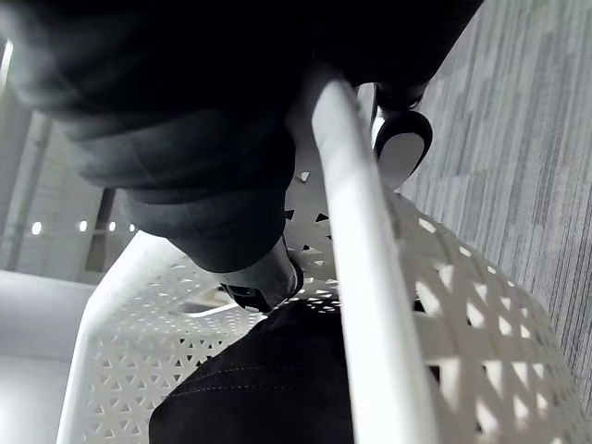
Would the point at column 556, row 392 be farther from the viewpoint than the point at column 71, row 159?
yes
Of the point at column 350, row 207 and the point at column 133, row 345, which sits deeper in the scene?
point at column 133, row 345
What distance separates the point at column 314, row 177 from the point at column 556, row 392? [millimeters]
114
